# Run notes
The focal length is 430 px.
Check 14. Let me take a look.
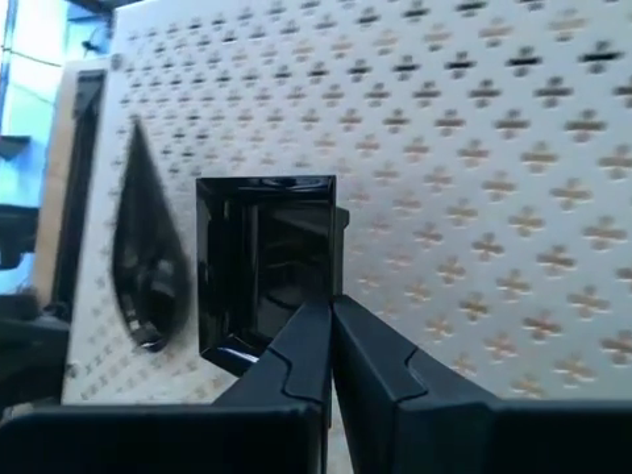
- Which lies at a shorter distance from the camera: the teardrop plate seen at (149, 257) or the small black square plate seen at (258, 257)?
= small black square plate
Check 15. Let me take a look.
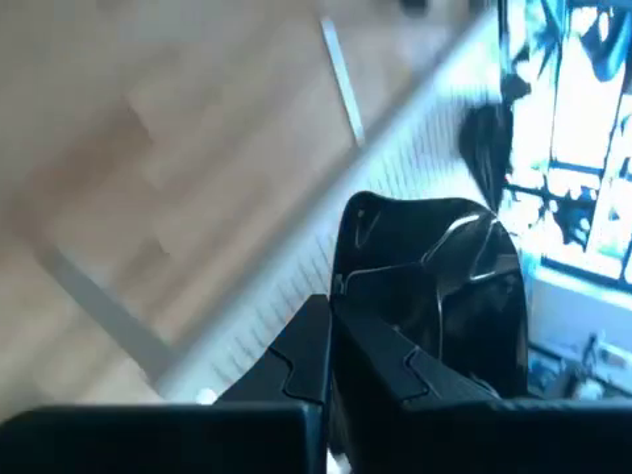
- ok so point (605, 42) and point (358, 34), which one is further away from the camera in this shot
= point (605, 42)
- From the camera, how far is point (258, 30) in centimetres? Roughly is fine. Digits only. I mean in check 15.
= 34
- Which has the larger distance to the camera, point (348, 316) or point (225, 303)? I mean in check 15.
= point (225, 303)
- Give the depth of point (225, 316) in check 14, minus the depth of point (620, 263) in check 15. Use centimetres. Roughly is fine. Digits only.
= -371
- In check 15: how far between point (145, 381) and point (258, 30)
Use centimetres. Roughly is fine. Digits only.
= 31
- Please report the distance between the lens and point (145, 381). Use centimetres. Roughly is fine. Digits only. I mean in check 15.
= 36
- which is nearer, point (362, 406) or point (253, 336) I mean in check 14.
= point (362, 406)
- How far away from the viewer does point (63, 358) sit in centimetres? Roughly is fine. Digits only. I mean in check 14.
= 25
